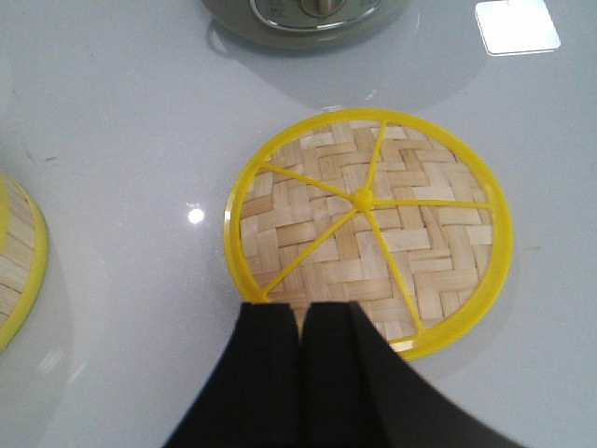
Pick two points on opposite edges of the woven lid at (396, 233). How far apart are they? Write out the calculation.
Actual span ~ 22.1 cm
Opposite edges: (236, 181), (508, 270)
Span in pixels = sqrt((508 - 236)**2 + (270 - 181)**2) = 286 px
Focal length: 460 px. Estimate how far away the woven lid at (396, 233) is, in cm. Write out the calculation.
Distance = focal length * actual span / span in pixels = 460 * 22.1 / 286 = 35.5 cm
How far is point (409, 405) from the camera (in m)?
0.078
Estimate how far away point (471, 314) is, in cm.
32.0
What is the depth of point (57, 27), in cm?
52.6
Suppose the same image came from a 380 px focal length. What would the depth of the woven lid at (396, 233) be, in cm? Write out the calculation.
Distance = focal length * actual span / span in pixels = 380 * 22.1 / 286 = 29.4 cm
